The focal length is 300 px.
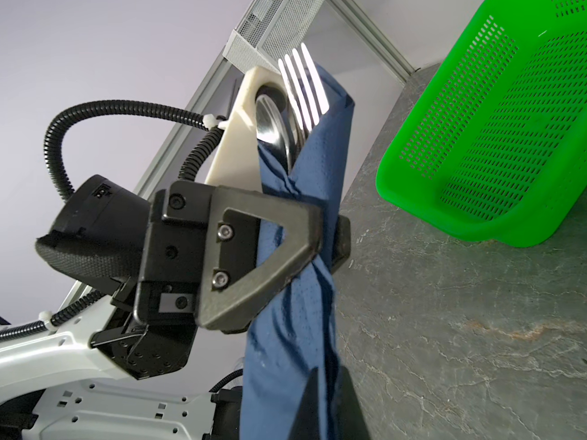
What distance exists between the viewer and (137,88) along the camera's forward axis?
2.049 feet

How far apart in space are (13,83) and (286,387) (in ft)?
2.39

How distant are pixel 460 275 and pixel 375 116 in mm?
527

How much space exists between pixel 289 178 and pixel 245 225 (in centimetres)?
3.7

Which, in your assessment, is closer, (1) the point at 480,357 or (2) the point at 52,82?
(1) the point at 480,357

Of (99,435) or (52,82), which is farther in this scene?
(52,82)

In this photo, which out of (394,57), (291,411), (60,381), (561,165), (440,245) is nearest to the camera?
(291,411)

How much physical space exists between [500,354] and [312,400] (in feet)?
0.99

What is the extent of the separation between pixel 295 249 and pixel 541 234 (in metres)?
0.31

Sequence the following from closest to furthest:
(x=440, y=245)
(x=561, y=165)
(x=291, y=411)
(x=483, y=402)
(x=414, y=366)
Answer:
1. (x=291, y=411)
2. (x=561, y=165)
3. (x=483, y=402)
4. (x=414, y=366)
5. (x=440, y=245)

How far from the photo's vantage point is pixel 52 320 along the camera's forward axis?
0.977 feet

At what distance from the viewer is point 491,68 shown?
43.9cm

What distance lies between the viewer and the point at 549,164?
0.754ft

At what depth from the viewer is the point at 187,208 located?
15.8cm

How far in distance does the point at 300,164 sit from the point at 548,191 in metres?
0.23

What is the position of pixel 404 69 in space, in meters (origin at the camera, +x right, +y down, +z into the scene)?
(0.301, -0.380, 0.769)

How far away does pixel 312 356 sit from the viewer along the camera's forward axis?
9.5 centimetres

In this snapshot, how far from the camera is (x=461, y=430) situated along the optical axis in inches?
11.29

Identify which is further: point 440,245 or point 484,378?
point 440,245

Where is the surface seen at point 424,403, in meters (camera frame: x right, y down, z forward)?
(0.150, 0.195, 0.333)

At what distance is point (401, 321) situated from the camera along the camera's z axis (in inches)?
16.21

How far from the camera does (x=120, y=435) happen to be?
0.38m

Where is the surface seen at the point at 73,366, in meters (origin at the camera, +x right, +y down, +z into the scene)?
(-0.191, 0.120, 0.293)
